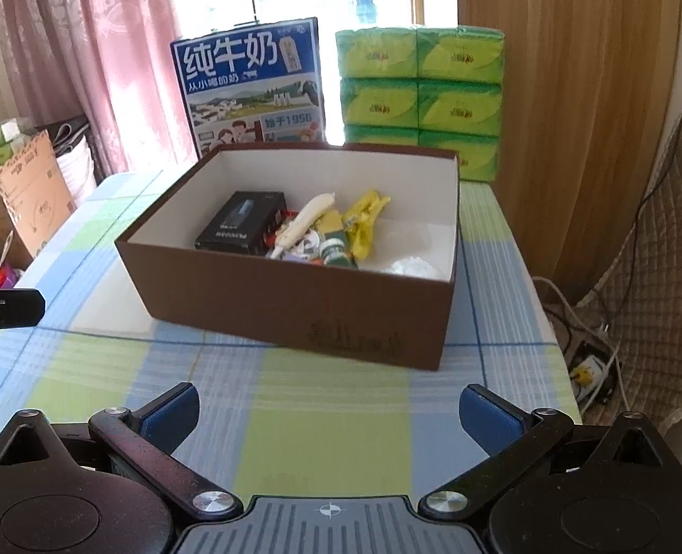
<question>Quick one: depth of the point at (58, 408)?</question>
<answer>34.9 cm.</answer>
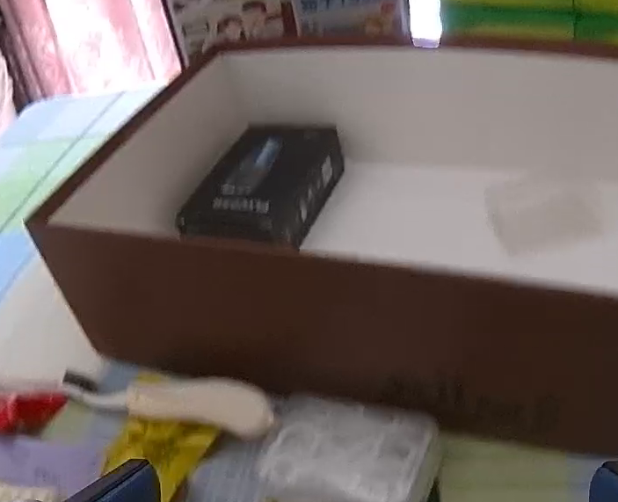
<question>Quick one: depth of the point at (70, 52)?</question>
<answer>166.1 cm.</answer>
